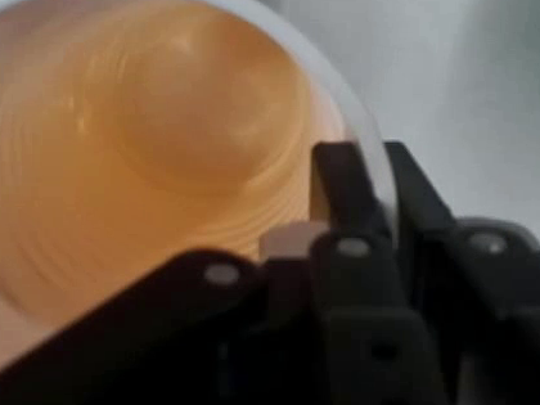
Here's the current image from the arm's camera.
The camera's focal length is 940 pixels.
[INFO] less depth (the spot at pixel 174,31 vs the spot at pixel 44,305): the spot at pixel 44,305
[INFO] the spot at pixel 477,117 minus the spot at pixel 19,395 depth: 216 mm
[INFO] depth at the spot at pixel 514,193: 324 mm
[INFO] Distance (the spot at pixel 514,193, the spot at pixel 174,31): 134 mm
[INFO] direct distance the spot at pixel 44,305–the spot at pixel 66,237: 21 mm
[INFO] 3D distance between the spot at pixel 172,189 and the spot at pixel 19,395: 163 mm
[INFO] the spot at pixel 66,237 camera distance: 223 mm
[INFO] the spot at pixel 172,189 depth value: 260 mm
